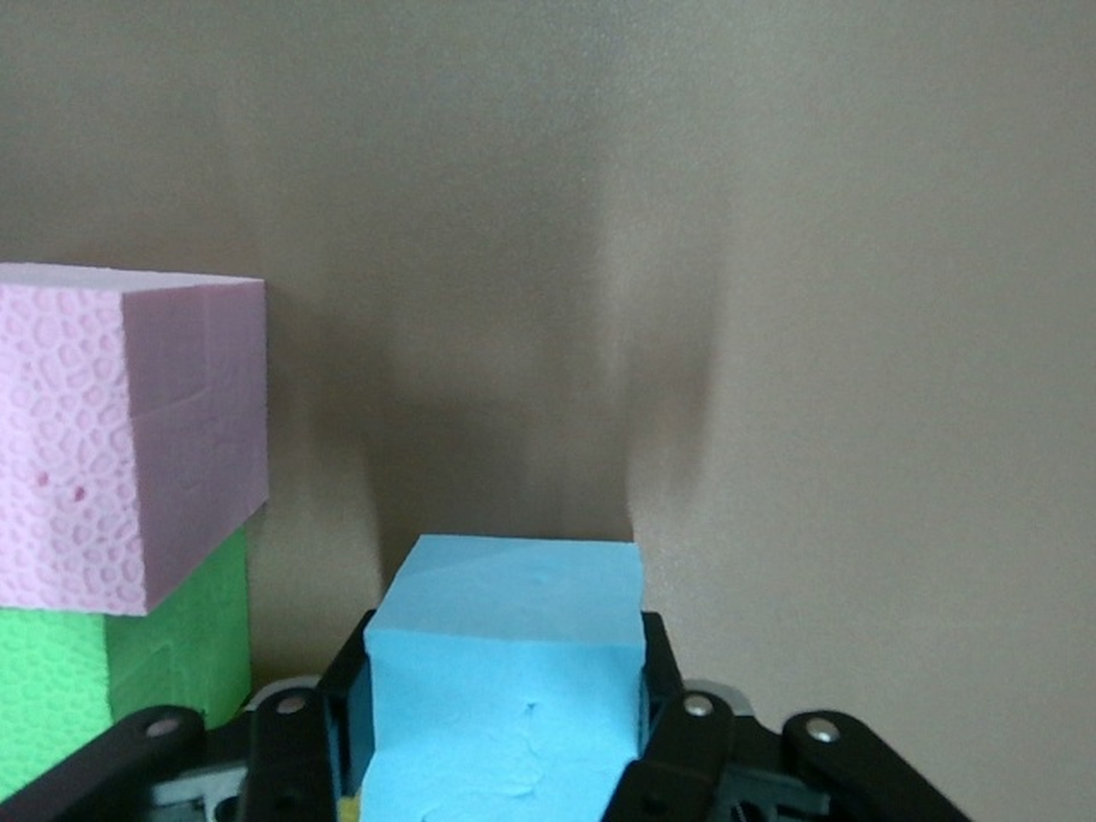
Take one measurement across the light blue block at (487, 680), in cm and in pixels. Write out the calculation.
True size ≈ 5.3 cm
Opposite edges: (374, 678), (640, 683)
Size in pixels = sqrt((640 - 374)^2 + (683 - 678)^2) = 266 px
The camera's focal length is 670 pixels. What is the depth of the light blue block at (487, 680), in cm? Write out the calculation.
Depth = focal length * true size / size in pixels = 670 * 5.3 / 266 = 13.3 cm
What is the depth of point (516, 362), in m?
0.173
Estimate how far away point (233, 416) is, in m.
0.156
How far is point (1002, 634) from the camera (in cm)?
19.5
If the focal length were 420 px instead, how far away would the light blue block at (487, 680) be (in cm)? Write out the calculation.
Depth = focal length * true size / size in pixels = 420 * 5.3 / 266 = 8.4 cm
